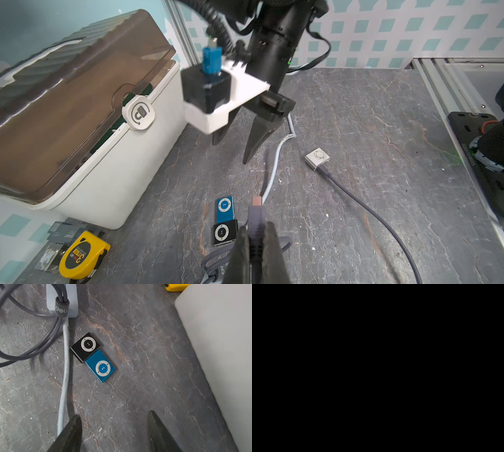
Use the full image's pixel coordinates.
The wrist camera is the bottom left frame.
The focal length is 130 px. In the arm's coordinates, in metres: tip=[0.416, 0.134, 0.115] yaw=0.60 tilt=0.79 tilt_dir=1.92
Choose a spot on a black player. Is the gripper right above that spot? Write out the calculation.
Black player: at (86, 346)
Where the gripper would land: (96, 409)
Offset right in the image ≈ -0.019 m
Offset up in the image ≈ 0.084 m
Image right, in the arm's axes = (cos(yaw), sin(yaw)) = (cos(0.60), sin(0.60)) = (0.825, 0.565)
Image up, in the arm's axes = (-sin(yaw), cos(yaw)) = (-0.565, 0.825)
Move = offset right × image right + offset up × image up = -0.019 × (0.825, 0.565) + 0.084 × (-0.565, 0.825) = (-0.063, 0.059) m
Goal = tip + move = (0.416, 0.134) + (-0.063, 0.059) = (0.353, 0.193) m
Length of the move = √((-0.063)² + 0.059²) = 0.086 m
Lined up (within 0.02 m)? 0.086 ≥ 0.02, so no
